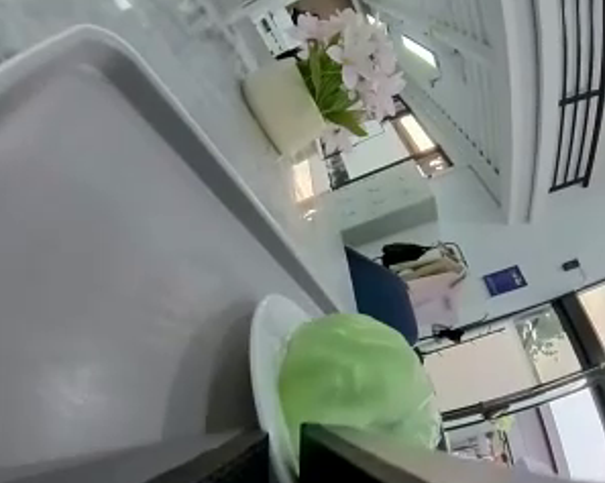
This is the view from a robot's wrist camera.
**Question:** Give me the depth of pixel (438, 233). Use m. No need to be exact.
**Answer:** 3.8 m.

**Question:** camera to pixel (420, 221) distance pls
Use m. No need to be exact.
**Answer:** 3.9 m.

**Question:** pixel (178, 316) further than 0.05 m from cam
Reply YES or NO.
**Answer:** YES.

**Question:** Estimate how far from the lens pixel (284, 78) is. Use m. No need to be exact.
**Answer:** 0.4 m.

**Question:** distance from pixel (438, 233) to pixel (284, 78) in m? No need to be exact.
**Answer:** 3.8 m.

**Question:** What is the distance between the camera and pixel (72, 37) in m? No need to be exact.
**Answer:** 0.1 m.

